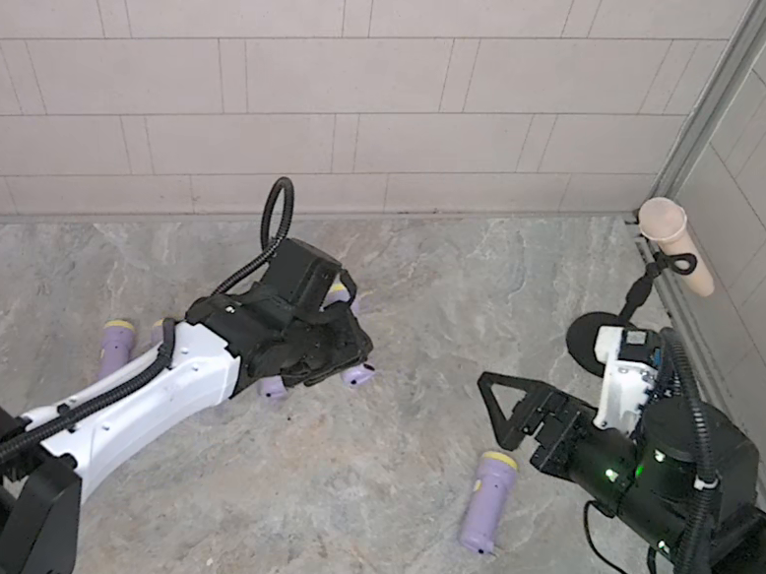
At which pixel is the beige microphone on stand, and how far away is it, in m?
(663, 220), 0.823 m
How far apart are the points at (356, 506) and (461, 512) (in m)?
0.127
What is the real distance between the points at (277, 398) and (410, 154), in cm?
45.7
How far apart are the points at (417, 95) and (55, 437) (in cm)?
79.0
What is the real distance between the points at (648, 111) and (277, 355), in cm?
78.1
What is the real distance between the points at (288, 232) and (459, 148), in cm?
57.1
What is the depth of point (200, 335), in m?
0.600
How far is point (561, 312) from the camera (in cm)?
109.1
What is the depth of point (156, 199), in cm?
122.0
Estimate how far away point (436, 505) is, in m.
0.901
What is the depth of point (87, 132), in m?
1.120
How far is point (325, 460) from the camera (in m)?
0.939
